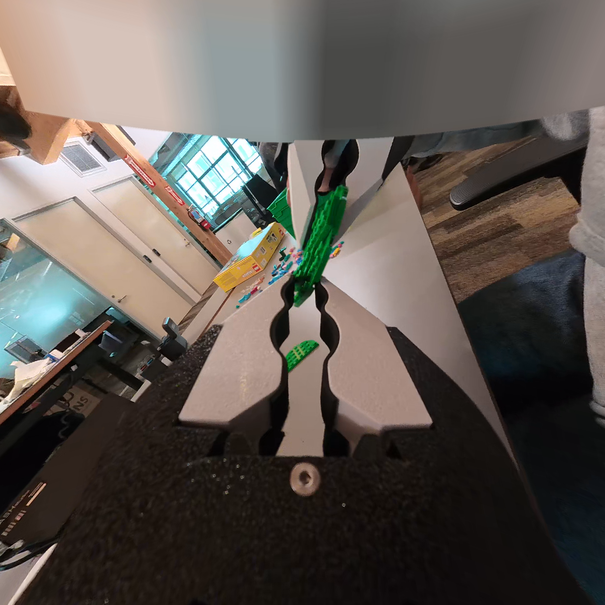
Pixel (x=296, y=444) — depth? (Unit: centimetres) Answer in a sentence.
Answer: The estimated depth of pixel (x=296, y=444) from the camera is 24.1 cm.
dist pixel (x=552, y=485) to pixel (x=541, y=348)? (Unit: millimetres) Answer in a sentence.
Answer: Pixel (x=552, y=485) and pixel (x=541, y=348) sit about 152 mm from each other.
